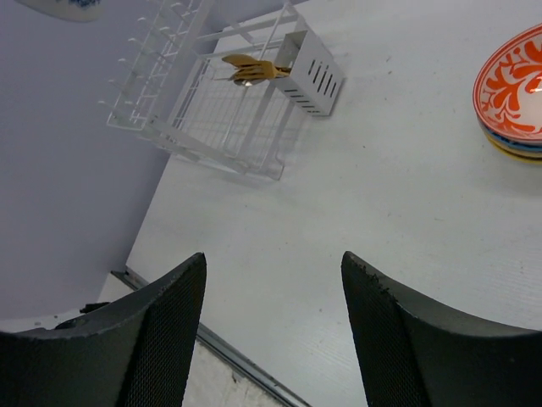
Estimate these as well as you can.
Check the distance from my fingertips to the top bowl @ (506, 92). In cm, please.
30.5 cm
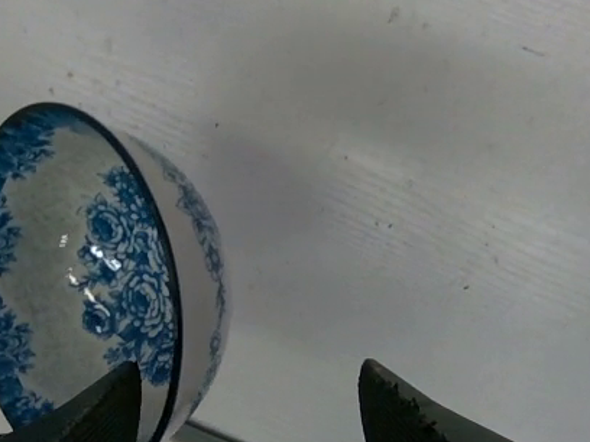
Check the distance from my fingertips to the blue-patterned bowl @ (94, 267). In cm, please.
9.0 cm
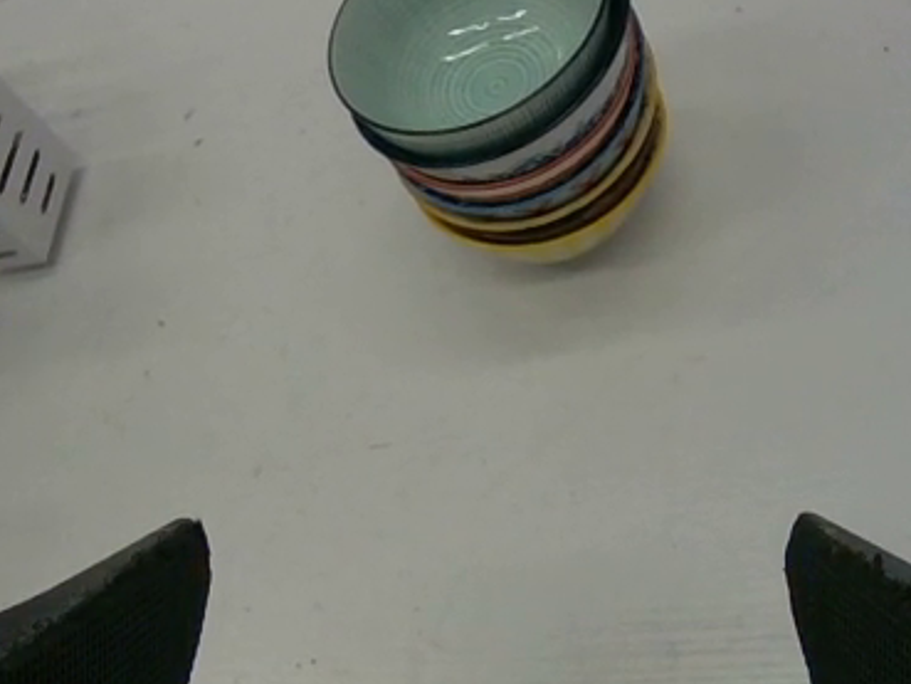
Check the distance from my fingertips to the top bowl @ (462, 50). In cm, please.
27.3 cm
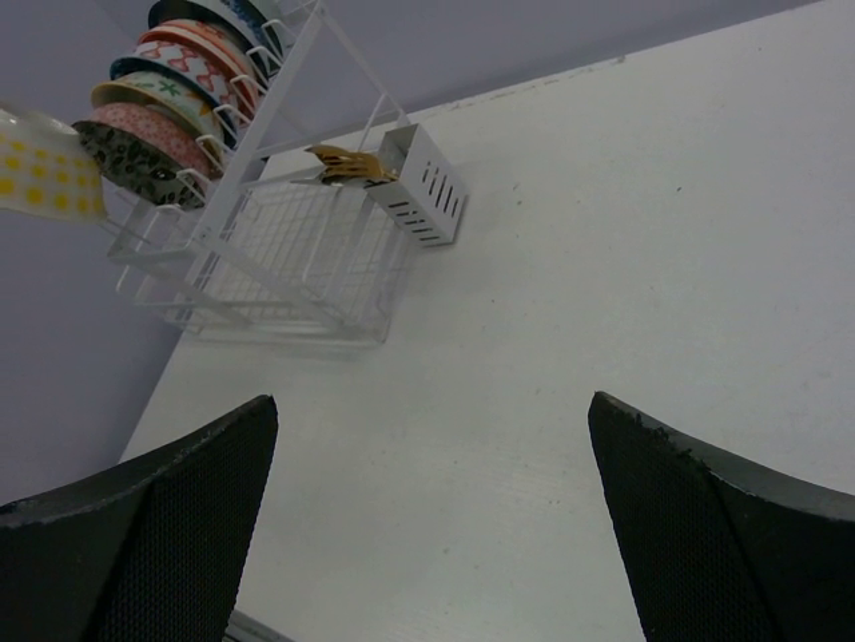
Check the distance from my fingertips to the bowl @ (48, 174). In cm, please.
41.3 cm
